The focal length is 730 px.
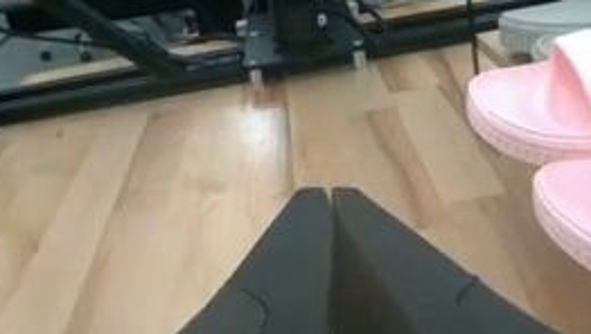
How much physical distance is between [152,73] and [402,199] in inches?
15.25

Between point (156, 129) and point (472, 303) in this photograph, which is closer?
point (472, 303)

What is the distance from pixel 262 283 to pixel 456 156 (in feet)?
1.562

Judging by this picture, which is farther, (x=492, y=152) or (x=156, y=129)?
(x=156, y=129)

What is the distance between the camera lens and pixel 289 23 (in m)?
0.742

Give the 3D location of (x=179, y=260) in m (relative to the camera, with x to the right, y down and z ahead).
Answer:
(-0.075, 0.059, 0.478)

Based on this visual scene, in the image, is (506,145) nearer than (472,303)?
No

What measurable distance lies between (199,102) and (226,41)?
163mm

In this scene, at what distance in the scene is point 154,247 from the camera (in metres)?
0.497

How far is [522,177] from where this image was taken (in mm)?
495

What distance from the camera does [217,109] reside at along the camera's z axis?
71.2 cm

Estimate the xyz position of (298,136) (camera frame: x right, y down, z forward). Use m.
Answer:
(0.002, -0.026, 0.617)

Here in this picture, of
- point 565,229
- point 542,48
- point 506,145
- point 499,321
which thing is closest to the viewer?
point 499,321

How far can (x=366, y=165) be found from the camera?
55.0cm

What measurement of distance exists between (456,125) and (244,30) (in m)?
0.353

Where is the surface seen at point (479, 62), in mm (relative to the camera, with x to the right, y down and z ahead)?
(174, -100, 692)

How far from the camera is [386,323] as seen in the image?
0.078m

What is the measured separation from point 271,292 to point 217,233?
42.9cm

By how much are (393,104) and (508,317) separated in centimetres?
57.9

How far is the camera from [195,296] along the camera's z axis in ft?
1.440

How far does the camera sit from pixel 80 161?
654 millimetres

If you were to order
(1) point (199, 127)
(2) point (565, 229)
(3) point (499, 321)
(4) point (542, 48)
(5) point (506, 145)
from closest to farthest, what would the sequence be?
(3) point (499, 321)
(2) point (565, 229)
(5) point (506, 145)
(4) point (542, 48)
(1) point (199, 127)

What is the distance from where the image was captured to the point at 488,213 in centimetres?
46.6
